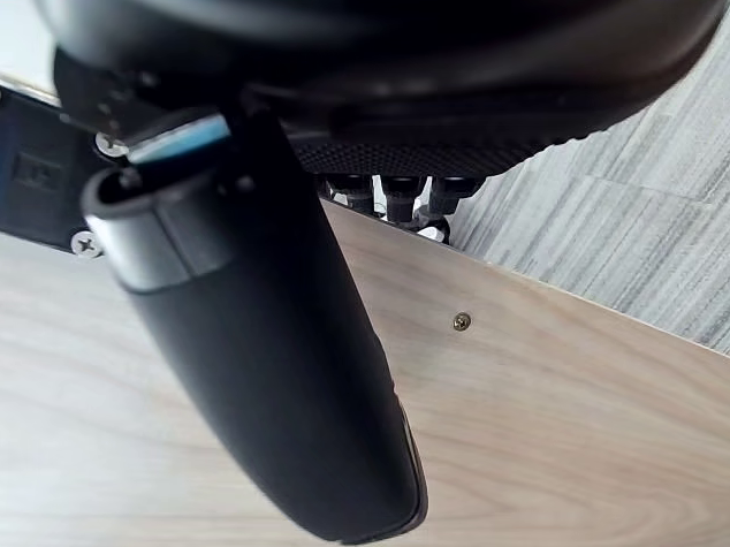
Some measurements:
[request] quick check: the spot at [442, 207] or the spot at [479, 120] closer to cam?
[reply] The spot at [479, 120]
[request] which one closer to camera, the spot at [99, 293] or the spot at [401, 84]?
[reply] The spot at [401, 84]
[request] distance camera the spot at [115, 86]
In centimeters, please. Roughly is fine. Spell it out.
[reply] Five centimetres
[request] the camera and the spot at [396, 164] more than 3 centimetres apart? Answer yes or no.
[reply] Yes
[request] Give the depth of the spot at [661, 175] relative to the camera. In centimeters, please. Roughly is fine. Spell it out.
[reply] Seventy centimetres
